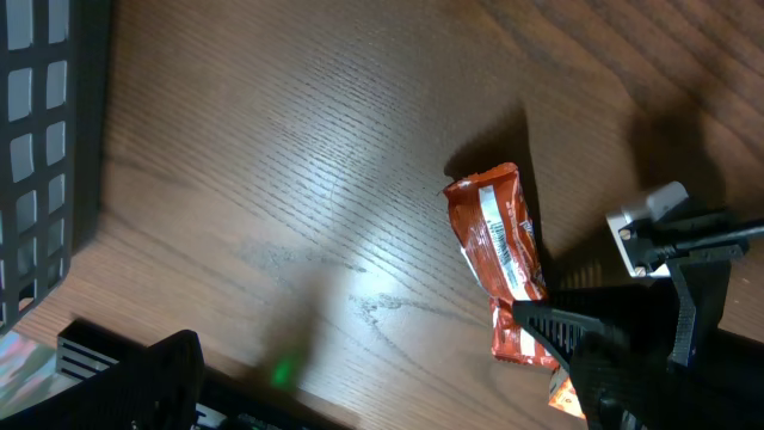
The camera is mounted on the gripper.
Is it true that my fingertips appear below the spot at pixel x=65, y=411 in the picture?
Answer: No
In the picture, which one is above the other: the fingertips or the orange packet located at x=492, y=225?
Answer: The orange packet located at x=492, y=225
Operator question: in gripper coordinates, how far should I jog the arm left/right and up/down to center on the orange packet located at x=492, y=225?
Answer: Right by 6.7 cm; down by 3.8 cm
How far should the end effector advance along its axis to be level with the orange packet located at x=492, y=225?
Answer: 14.2 cm
